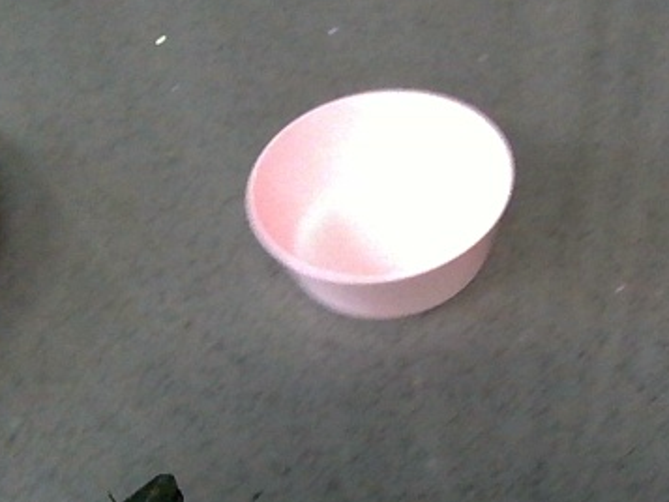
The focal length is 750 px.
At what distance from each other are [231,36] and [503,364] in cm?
31.1

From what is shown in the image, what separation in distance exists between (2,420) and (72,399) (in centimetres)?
3.0

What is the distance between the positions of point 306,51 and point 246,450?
0.918ft

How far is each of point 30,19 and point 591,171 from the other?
1.340ft

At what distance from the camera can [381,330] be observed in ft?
1.11

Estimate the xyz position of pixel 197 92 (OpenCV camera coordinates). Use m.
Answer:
(-0.082, -0.095, 0.481)

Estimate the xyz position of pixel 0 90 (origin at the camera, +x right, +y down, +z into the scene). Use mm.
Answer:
(-209, -100, 515)

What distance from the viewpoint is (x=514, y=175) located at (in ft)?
1.29

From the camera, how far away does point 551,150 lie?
400 millimetres

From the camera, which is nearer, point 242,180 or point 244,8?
point 242,180

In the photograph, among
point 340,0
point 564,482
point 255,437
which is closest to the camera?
point 564,482

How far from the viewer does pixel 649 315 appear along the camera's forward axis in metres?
0.32

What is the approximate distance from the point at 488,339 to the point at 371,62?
0.22 meters

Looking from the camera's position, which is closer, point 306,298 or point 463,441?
point 463,441

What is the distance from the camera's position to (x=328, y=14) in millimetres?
521

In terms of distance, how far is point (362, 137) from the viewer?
387 mm

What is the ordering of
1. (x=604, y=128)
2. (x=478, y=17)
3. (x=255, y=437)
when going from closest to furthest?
1. (x=255, y=437)
2. (x=604, y=128)
3. (x=478, y=17)

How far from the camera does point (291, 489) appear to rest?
0.29m

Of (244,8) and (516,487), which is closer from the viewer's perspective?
(516,487)

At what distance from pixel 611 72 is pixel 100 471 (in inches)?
13.77

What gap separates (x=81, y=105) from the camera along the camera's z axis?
49.1 centimetres

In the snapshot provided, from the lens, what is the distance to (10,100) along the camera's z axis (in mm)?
505

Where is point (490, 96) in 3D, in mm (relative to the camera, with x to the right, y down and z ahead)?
(91, -90, 438)
